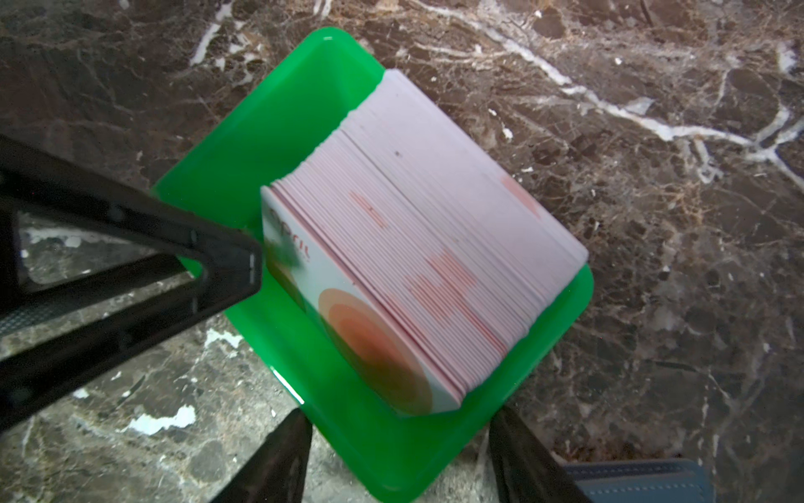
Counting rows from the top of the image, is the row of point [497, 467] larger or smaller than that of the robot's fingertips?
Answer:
larger
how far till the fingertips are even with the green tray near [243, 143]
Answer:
5.2cm
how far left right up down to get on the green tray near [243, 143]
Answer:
left: 6.0cm, up: 7.6cm
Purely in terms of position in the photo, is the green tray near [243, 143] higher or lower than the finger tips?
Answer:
higher
